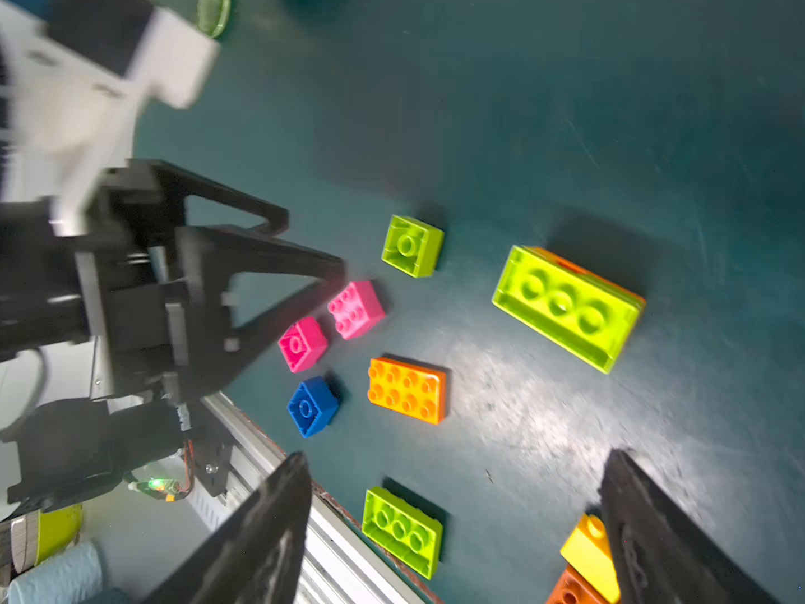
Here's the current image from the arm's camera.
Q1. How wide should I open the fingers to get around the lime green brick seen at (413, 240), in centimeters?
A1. 4.0

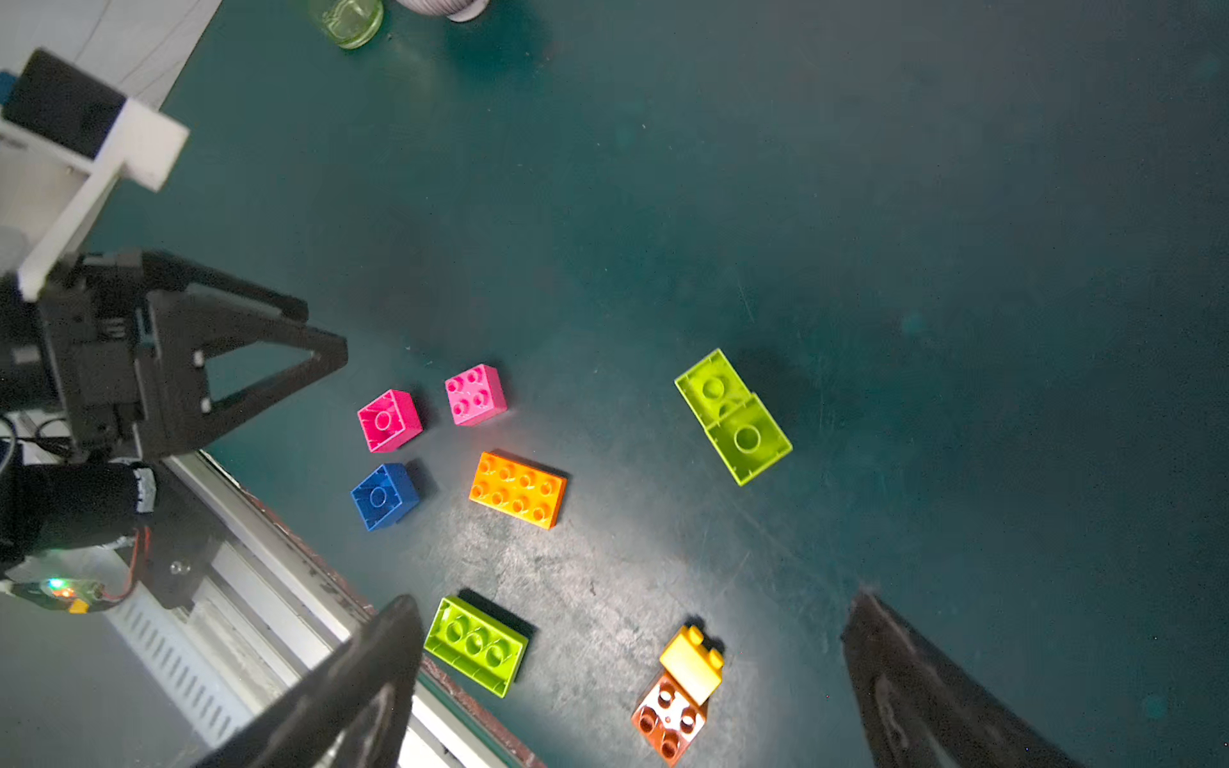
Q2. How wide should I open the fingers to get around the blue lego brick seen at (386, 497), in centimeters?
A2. 4.2

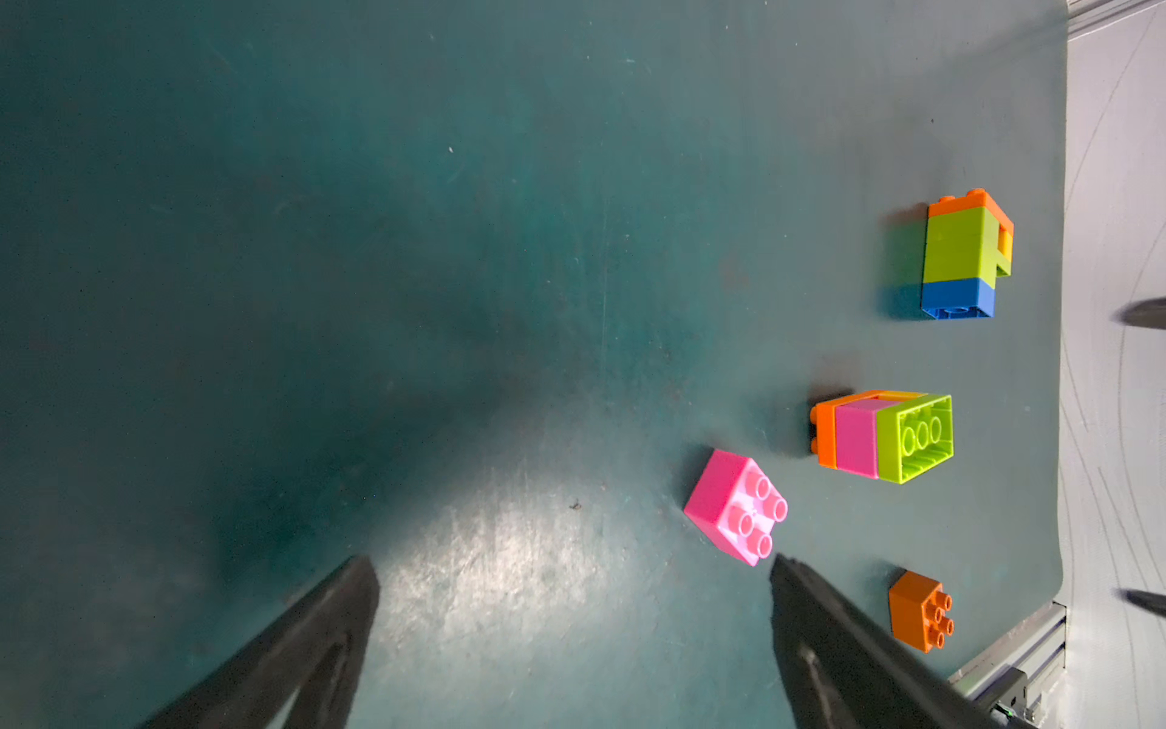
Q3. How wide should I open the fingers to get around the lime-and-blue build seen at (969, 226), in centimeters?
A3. 6.0

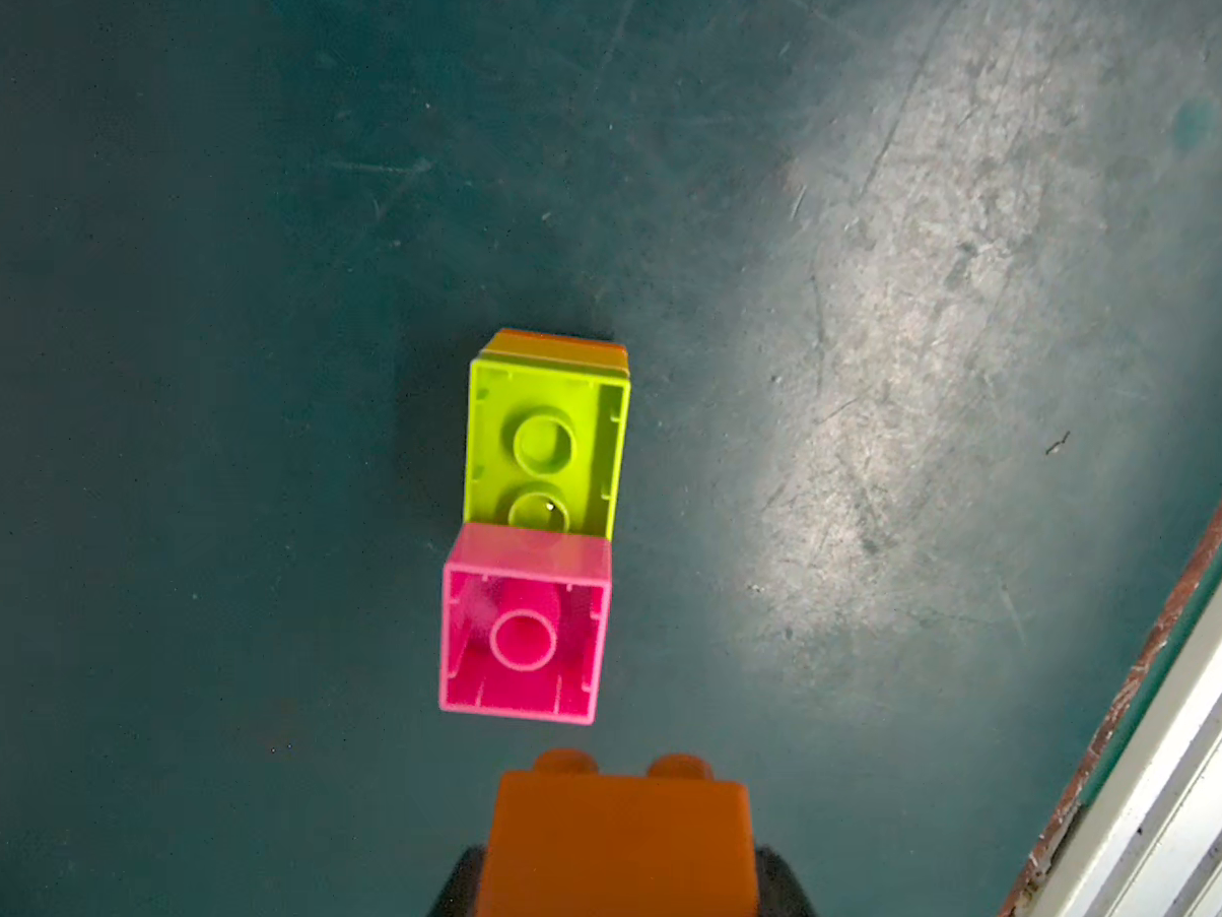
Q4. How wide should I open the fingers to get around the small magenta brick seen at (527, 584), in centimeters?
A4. 3.4

